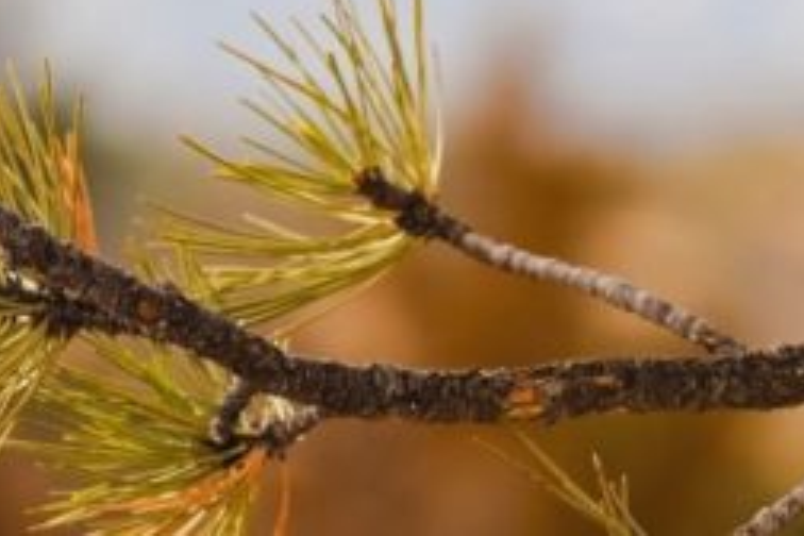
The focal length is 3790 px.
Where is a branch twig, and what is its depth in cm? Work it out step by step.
Position in the image: (537, 266)
Edges: (355, 186), (744, 349)
Size in pixels = sqrt((744 - 355)^2 + (349 - 186)^2) = 422 px
Actual size ≈ 16.5 cm
Depth = focal length * actual size / size in pixels = 3790 * 16.5 / 422 = 148.2 cm
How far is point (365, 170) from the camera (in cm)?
148.3
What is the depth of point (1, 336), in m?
1.368
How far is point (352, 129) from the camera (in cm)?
148.4
